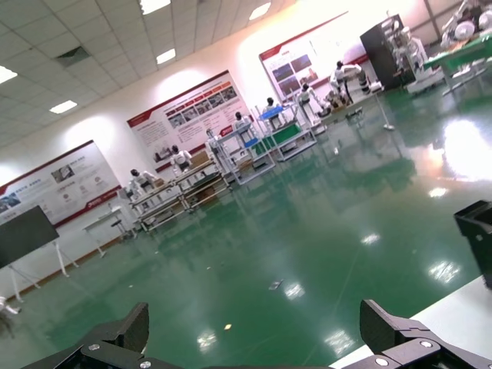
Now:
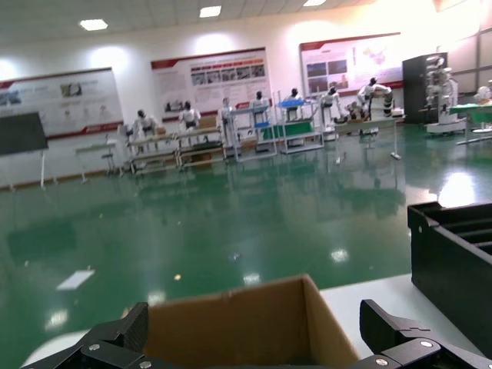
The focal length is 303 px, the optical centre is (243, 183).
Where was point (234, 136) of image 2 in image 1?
[229, 162]
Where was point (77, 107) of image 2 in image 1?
[73, 187]
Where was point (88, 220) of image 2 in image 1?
[119, 293]
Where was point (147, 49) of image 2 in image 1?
[120, 110]
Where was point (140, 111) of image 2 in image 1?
[133, 170]
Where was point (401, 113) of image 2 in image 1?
[379, 86]
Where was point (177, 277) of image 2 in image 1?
[228, 326]
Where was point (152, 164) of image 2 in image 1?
[161, 215]
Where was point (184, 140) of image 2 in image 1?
[183, 183]
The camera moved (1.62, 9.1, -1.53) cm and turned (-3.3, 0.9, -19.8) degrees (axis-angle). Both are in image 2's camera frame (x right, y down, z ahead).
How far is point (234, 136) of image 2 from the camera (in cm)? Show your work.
Same point in image 1: (229, 162)
Lens distortion: small
Without the rotation = (229, 162) rotated by (3.3, -0.9, 19.8) degrees = (235, 140)
Shift in y = 140 − 136 = 4 px, too small to triangulate
Depth by eye ≈ 665.3 cm
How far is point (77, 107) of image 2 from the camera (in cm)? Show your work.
Same point in image 1: (73, 187)
Lens distortion: small
Without the rotation = (73, 187) rotated by (3.3, -0.9, 19.8) degrees = (78, 110)
Shift in y = 110 − 107 = 3 px, too small to triangulate
Depth by eye ≈ 686.5 cm
